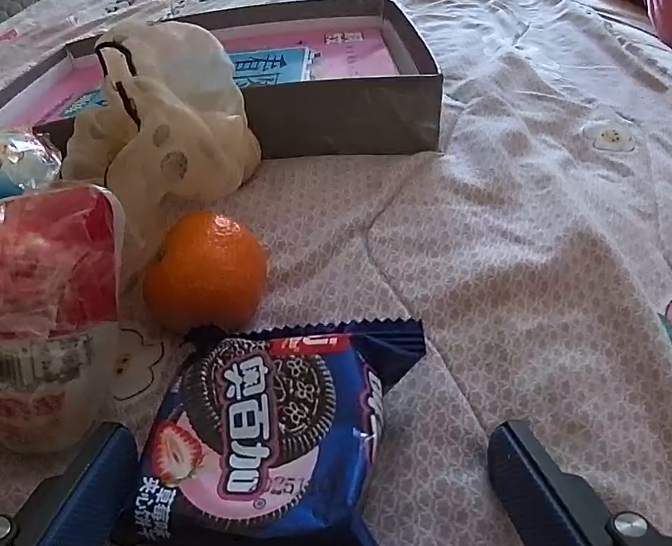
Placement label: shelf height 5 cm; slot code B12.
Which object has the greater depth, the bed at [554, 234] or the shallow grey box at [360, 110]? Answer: shallow grey box
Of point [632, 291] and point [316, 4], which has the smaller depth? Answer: point [632, 291]
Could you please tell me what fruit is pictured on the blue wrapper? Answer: A strawberry is pictured on the blue wrapper.
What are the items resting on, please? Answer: They are resting on a pale, wrinkled patterned cloth that looks like bedding.
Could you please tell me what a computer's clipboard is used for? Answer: It temporarily holds copied or cut content so that it can be pasted elsewhere.
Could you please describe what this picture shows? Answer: A blue cookie packet, an orange fruit, a red and clear package, a crumpled pale translucent item and an open shallow box lie on patterned fabric, with dark gripper fingers at the bottom edge.
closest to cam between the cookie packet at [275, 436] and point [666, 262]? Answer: cookie packet at [275, 436]
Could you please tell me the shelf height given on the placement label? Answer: The shelf height on the label is 5 cm.
